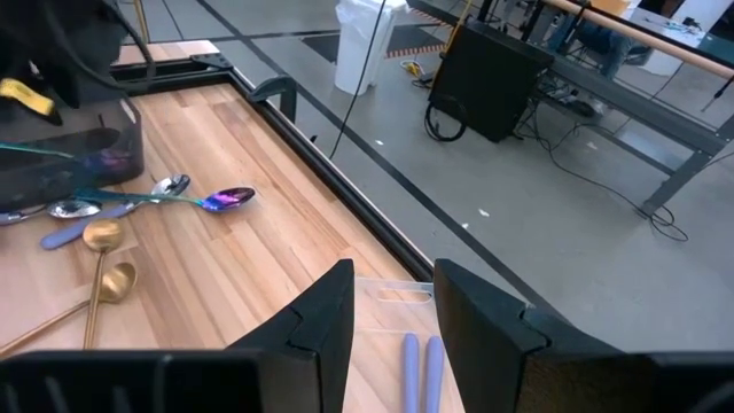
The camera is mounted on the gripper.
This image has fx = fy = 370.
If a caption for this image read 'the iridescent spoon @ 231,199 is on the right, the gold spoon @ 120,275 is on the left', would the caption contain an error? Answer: no
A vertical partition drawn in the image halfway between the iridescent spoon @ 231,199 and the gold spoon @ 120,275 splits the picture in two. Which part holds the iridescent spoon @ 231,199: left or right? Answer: right
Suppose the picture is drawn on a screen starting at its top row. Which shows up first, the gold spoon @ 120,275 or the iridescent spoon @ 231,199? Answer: the iridescent spoon
